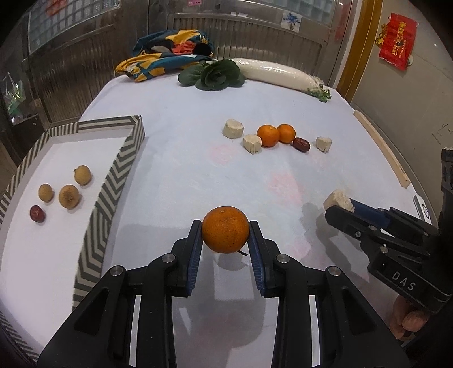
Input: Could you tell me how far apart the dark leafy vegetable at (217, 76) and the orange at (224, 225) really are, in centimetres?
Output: 40.2 centimetres
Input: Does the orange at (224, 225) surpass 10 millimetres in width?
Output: yes
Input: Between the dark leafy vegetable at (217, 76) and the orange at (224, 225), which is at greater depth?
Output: the dark leafy vegetable
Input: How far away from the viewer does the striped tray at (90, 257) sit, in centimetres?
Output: 10.1 centimetres
